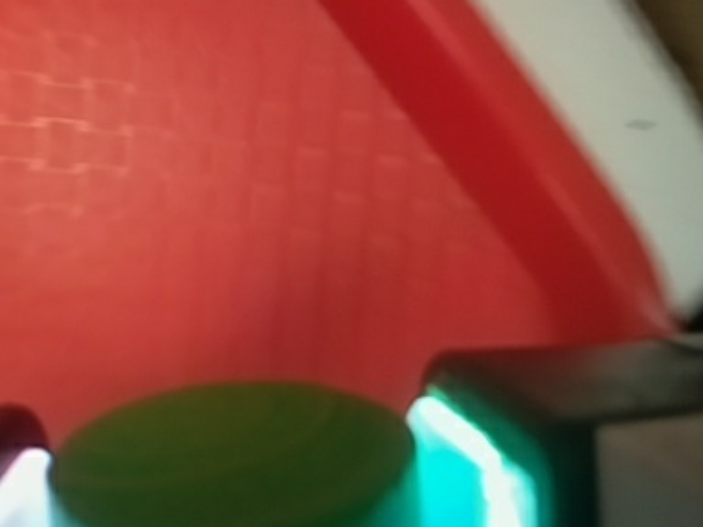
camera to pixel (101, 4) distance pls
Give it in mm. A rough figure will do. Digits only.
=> 114
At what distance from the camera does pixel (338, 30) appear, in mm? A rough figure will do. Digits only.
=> 128
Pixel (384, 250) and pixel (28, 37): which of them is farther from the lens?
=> pixel (384, 250)
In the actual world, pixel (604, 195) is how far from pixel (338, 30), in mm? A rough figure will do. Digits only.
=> 63
